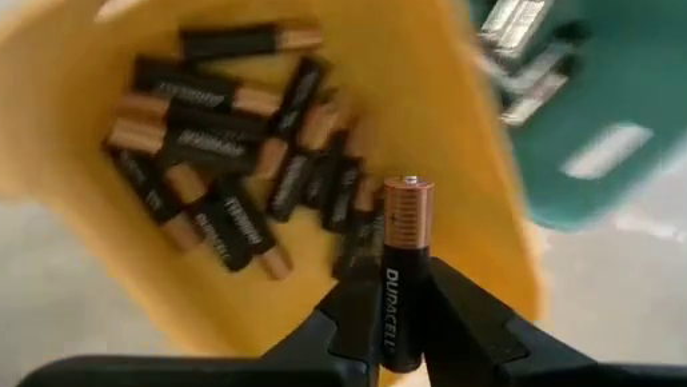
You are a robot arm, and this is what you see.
| closer one (pixel column 179, row 199, pixel column 575, row 267) | Pixel column 179, row 199 |
| camera-to-pixel column 136, row 110 distance | 0.12 m |
| pixel column 82, row 199 distance from lens | 0.11 m |
| pixel column 207, row 271 z-depth | 0.15 m |
| farther item, pixel column 178, row 107 vs pixel column 178, row 379 | Pixel column 178, row 107 |
